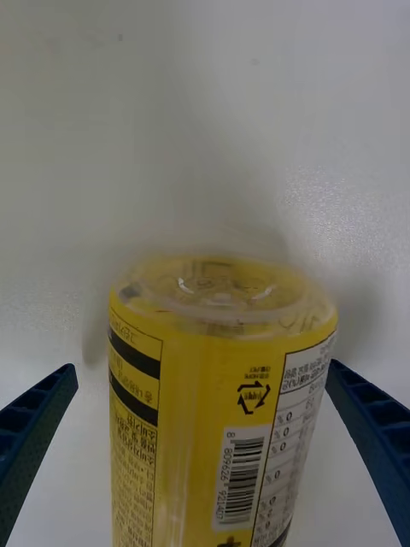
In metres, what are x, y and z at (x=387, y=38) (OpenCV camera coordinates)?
(0.056, -0.072, 0.101)

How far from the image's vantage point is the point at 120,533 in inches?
3.95

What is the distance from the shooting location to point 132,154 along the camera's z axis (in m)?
0.116

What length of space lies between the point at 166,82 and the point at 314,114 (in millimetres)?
49

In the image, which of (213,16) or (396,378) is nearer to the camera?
(213,16)

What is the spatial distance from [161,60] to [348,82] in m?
0.060

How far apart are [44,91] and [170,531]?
13.8 cm

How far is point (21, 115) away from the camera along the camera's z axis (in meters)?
0.114

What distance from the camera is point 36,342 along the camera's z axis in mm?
138

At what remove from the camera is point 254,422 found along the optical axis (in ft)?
0.240

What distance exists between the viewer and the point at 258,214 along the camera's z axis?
0.118 meters

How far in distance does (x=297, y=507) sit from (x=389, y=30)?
0.192m

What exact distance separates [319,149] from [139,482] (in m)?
0.113

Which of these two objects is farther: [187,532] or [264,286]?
[264,286]

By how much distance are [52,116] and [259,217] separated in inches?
3.11

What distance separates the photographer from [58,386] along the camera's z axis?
119 millimetres

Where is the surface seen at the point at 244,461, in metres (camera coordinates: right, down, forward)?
(0.009, 0.043, 0.077)

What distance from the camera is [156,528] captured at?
0.087 meters

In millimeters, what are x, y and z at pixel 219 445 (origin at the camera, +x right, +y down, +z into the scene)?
(3, 38, 75)

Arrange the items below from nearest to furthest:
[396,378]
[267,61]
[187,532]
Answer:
[187,532] → [267,61] → [396,378]

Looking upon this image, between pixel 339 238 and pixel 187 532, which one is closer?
pixel 187 532

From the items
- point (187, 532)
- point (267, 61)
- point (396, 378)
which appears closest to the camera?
point (187, 532)

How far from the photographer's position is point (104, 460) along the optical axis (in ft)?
0.508
